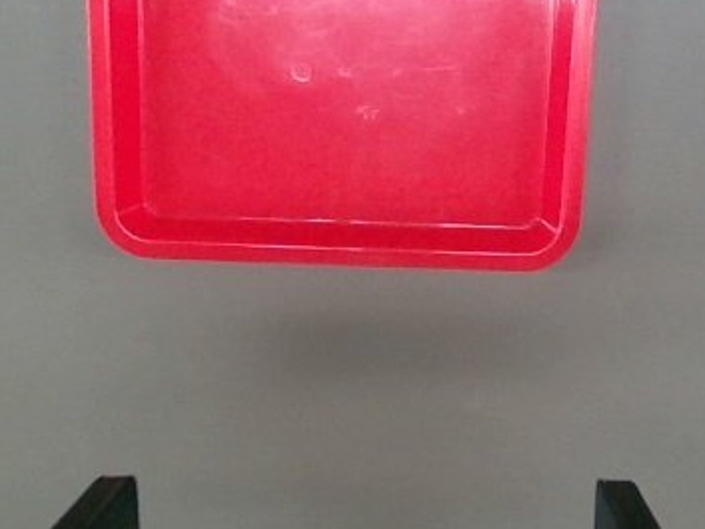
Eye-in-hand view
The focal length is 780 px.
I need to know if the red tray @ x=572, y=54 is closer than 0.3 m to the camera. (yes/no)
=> No
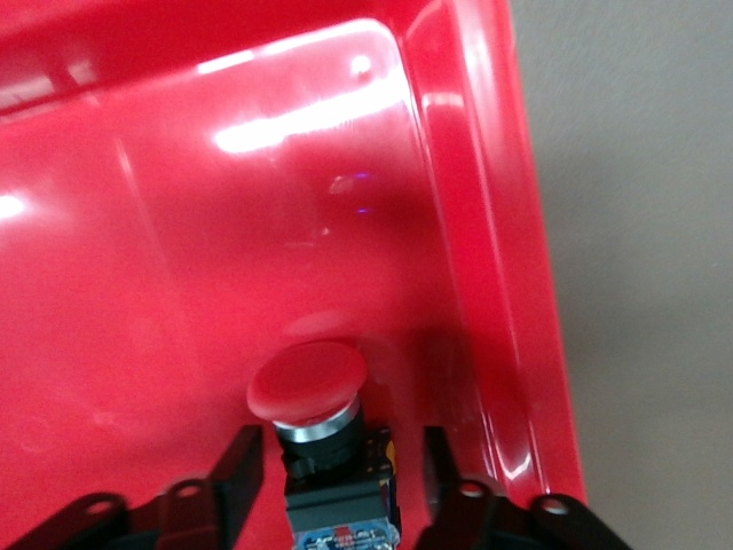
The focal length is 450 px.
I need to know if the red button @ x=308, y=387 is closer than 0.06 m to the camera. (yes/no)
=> No
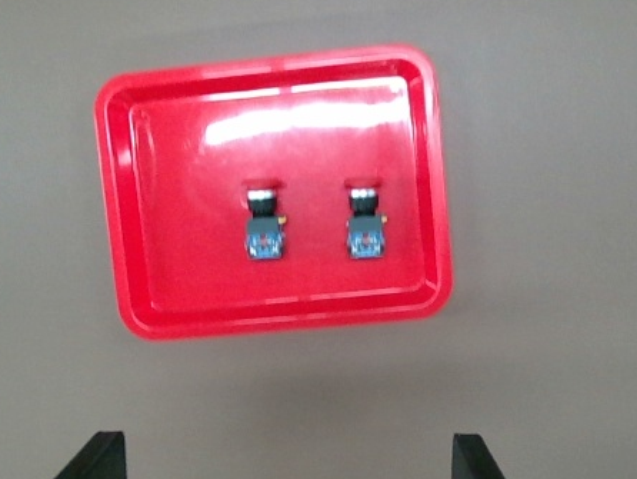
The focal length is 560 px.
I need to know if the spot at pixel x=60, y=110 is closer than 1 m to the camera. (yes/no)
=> Yes
